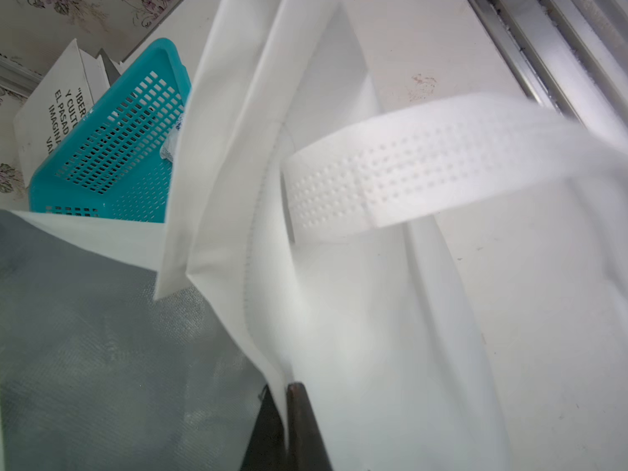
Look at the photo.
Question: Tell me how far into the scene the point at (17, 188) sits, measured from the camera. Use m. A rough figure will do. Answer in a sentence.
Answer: The distance from the camera to the point at (17, 188) is 0.50 m.

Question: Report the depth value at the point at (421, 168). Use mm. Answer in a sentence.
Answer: The camera sees the point at (421, 168) at a depth of 63 mm.

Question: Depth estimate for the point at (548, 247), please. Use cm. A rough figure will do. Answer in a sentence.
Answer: Looking through the camera, the point at (548, 247) is about 27 cm away.

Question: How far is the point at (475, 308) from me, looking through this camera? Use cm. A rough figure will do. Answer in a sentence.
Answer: Relative to the camera, the point at (475, 308) sits at a depth of 28 cm.

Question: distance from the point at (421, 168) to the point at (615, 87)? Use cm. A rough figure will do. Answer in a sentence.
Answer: Measured in 3D, the distance from the point at (421, 168) to the point at (615, 87) is 33 cm.

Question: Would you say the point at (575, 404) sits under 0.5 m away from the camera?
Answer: yes

